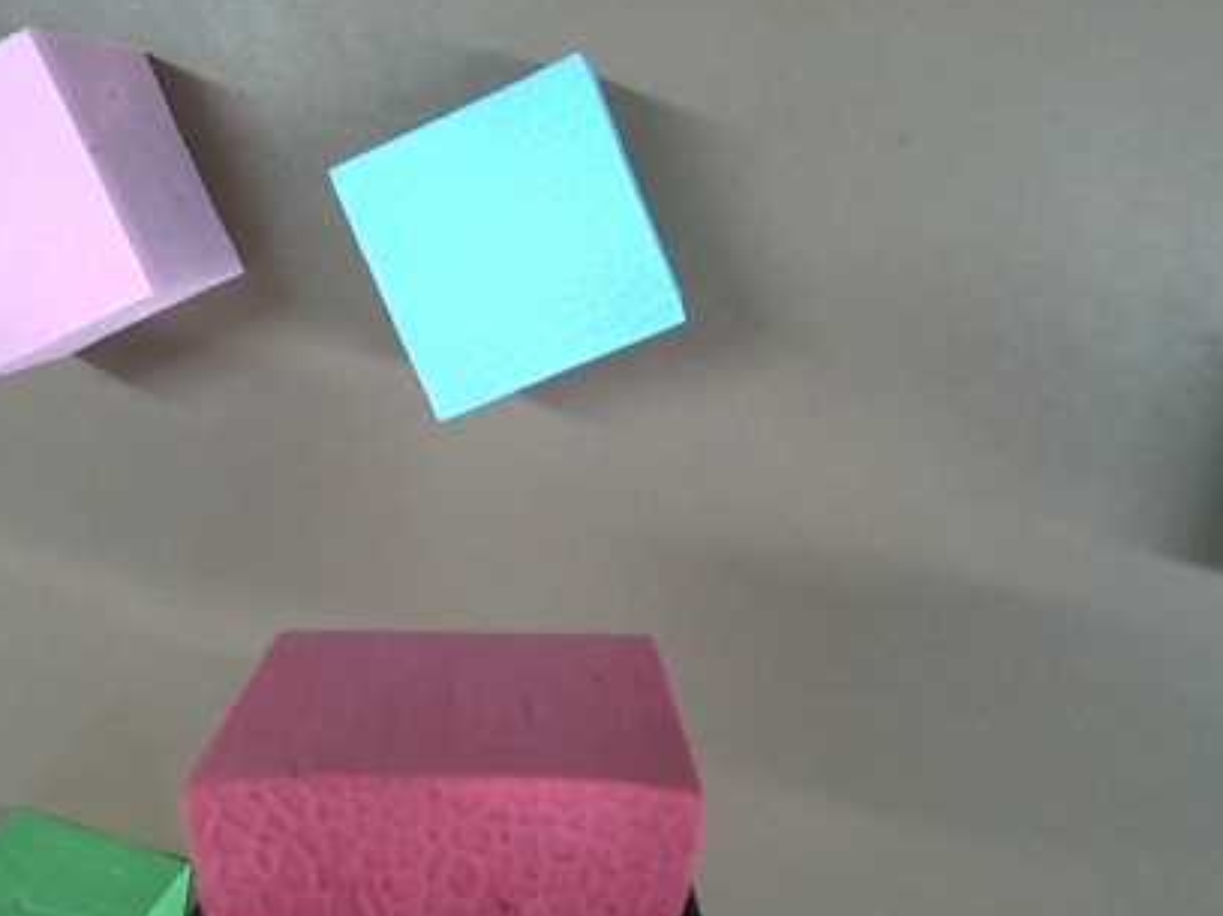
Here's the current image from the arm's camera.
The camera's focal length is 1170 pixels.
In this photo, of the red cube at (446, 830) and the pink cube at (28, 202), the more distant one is the pink cube.
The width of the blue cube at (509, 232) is 2.4 in.
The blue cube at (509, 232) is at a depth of 9.8 in.
